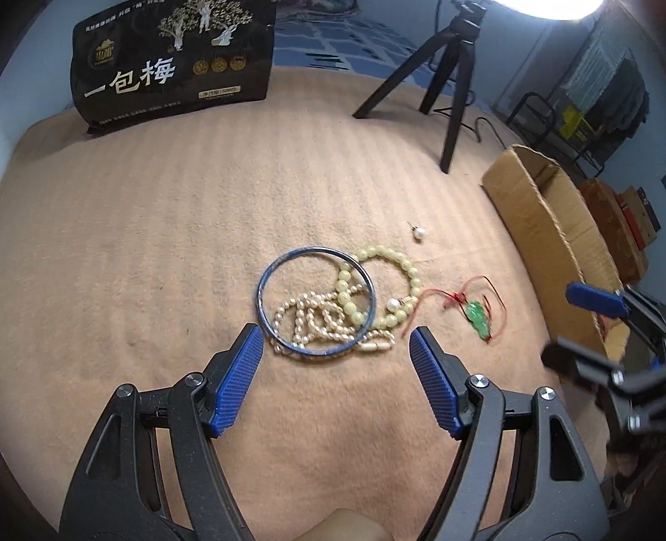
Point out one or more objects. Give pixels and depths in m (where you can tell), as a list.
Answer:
- green pendant (477, 316): 0.171 m
- cardboard box (540, 224): 0.178 m
- blue bangle (265, 283)
- cream pearl strand (311, 318)
- tan blanket (145, 249): 0.139 m
- single white pearl (418, 234): 0.190 m

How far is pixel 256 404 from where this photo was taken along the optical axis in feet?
0.38

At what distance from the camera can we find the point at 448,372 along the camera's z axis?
0.08 metres

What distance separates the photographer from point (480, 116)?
0.38 m

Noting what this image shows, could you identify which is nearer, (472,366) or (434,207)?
(472,366)

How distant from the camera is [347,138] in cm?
23.5

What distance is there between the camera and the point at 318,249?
166 mm

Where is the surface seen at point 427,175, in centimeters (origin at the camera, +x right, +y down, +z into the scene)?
(9.5, -8.8, 23.7)

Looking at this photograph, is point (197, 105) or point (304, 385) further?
point (197, 105)

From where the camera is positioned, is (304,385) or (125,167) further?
(125,167)

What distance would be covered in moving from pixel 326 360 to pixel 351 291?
0.05 m

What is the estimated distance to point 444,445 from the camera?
123 millimetres

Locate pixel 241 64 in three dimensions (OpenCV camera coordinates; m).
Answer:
(-0.095, -0.204, 0.192)

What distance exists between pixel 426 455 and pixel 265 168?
238 mm

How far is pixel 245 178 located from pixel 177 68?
0.519ft

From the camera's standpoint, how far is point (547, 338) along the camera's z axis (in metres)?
0.18

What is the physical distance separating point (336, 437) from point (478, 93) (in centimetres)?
211.5

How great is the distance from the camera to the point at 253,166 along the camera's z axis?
7.52 inches
